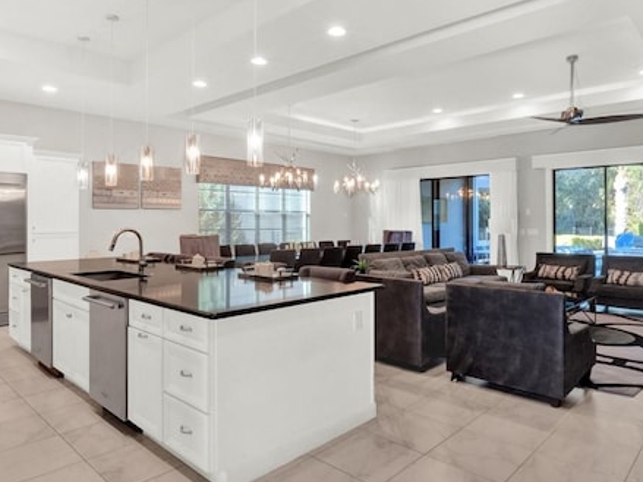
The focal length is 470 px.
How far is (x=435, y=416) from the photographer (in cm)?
329

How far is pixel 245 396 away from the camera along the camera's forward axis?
2482 millimetres

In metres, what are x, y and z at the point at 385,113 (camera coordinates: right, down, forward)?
(1.22, -2.41, 8.66)

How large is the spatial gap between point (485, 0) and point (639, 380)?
11.1 ft

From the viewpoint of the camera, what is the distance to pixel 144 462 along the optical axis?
107 inches

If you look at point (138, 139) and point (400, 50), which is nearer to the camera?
point (400, 50)

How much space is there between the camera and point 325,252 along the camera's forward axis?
24.2 ft

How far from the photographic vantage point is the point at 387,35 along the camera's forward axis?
13.8 ft

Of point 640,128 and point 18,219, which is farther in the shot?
point 640,128

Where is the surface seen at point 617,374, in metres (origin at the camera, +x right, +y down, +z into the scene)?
(2.61, 1.16, 4.17)

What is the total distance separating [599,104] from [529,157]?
1.86 m

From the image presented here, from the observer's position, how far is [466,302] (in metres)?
3.83

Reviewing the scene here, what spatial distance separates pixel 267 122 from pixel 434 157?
3962mm

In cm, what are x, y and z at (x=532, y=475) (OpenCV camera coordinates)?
(113, 124, 255)

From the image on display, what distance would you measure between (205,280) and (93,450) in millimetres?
1257

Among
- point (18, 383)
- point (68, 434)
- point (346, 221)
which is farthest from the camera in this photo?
point (346, 221)

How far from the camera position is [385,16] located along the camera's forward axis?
3.79 meters

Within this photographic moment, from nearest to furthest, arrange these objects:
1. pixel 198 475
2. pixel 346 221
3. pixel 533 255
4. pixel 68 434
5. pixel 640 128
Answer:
pixel 198 475
pixel 68 434
pixel 640 128
pixel 533 255
pixel 346 221

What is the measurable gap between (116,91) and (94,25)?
4.72 feet

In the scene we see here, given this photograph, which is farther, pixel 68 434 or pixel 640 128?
pixel 640 128

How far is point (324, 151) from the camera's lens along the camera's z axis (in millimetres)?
11188

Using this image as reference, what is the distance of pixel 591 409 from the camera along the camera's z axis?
3.43m

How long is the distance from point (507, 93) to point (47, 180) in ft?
22.6
